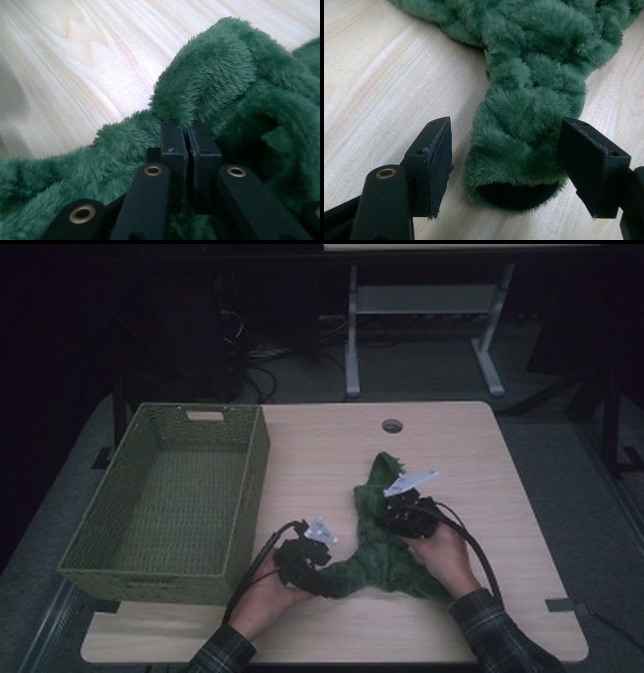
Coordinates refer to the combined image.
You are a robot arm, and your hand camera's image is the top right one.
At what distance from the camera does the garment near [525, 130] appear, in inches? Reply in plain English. The range from the camera to the garment near [525, 130] is 3.7 in.
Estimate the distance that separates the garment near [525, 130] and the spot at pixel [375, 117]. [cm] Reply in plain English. The garment near [525, 130] and the spot at pixel [375, 117] are 8.4 cm apart.
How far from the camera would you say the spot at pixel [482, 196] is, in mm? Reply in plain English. In this image, the depth of the spot at pixel [482, 196] is roughly 94 mm.
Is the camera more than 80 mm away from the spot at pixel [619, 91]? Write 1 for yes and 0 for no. 1
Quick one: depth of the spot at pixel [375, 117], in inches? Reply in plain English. The spot at pixel [375, 117] appears at a camera distance of 4.8 in.
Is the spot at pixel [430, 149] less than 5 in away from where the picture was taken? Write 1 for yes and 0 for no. 1
